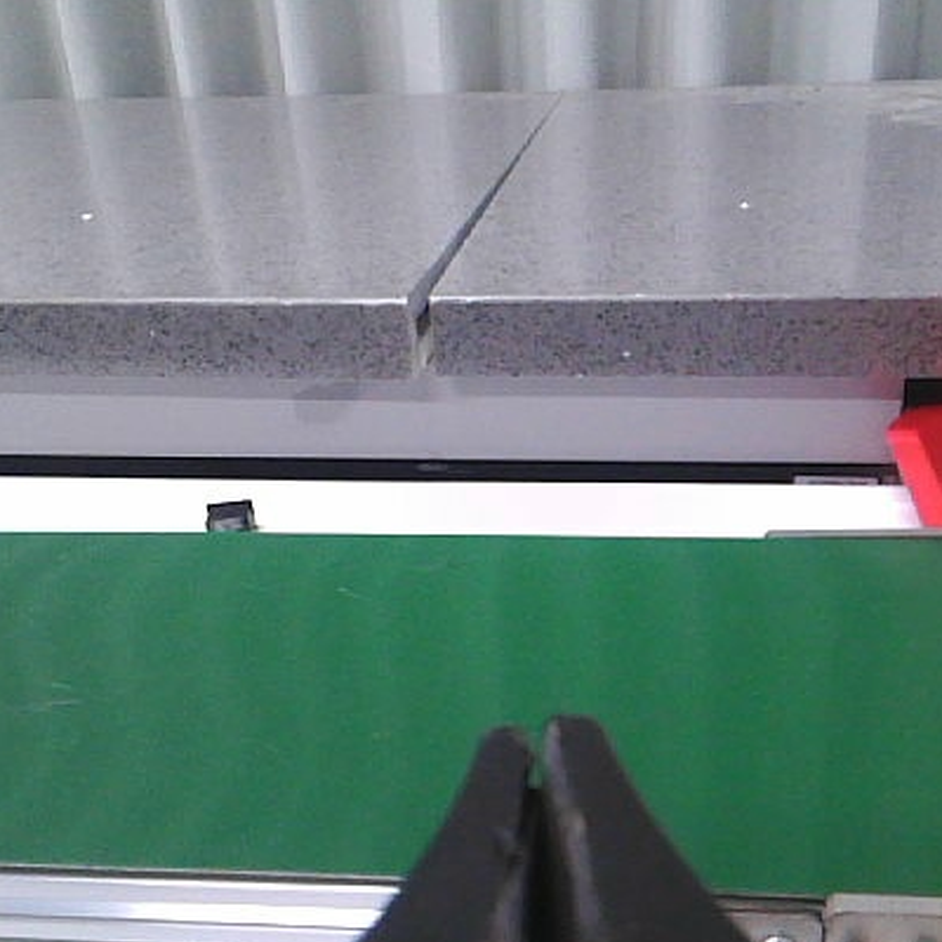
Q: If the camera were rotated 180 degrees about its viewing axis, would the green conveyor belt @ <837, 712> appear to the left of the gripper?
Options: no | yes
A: yes
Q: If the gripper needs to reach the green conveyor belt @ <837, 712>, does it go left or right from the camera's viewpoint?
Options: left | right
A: right
